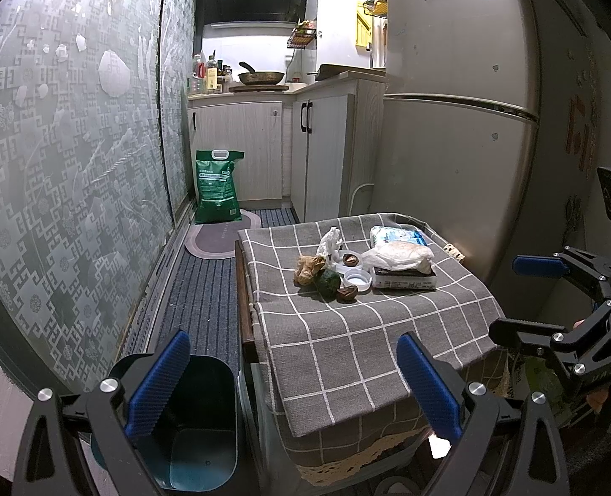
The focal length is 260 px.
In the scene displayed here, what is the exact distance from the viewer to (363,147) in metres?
0.627

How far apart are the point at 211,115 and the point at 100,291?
1.164 meters

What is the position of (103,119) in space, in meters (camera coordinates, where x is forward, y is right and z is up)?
(0.422, -0.479, 0.322)

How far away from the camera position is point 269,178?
151.8cm

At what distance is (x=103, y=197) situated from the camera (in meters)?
0.472

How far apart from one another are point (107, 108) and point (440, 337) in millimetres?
784

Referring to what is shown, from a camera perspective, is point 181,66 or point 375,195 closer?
point 375,195

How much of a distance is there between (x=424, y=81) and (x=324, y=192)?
0.525 metres

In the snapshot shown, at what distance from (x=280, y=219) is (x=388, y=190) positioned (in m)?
0.988

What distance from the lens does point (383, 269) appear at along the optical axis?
0.269m

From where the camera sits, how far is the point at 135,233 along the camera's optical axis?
66.6 cm

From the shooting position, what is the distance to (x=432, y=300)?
23.5 centimetres

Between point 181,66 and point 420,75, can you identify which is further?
point 181,66

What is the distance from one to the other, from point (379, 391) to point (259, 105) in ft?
4.791

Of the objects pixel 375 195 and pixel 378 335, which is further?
pixel 375 195

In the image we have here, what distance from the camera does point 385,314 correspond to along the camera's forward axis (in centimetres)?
21.7

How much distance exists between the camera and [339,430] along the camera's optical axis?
0.160 meters

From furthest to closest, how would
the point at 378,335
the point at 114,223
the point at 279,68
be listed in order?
the point at 279,68
the point at 114,223
the point at 378,335

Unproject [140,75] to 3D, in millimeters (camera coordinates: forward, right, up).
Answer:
(578, -527, 579)

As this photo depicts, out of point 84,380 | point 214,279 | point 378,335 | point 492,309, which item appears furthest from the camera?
point 214,279

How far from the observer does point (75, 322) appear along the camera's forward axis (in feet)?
1.084

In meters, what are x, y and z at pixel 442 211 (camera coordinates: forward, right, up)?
(0.388, 0.229, 0.062)

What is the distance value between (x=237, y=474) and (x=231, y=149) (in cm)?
147.1
